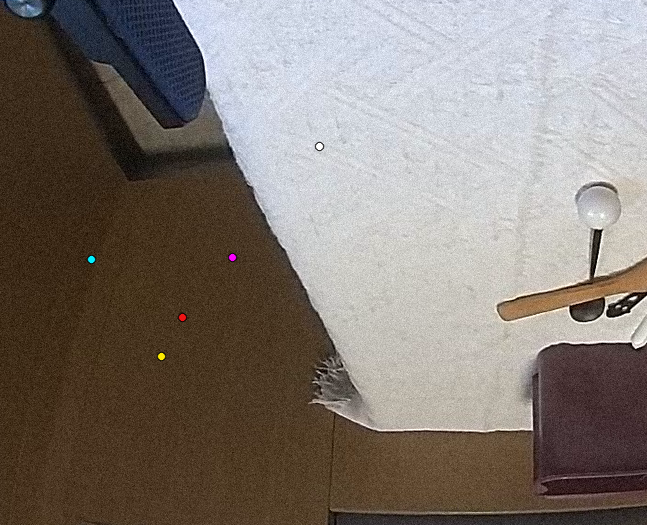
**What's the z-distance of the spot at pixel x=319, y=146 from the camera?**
26.2 centimeters

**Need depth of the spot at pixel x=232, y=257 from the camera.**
81.7 centimeters

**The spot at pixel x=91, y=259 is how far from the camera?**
86.5 centimeters

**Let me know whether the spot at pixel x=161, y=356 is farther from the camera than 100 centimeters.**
No

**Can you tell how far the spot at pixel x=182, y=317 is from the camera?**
77.9 centimeters

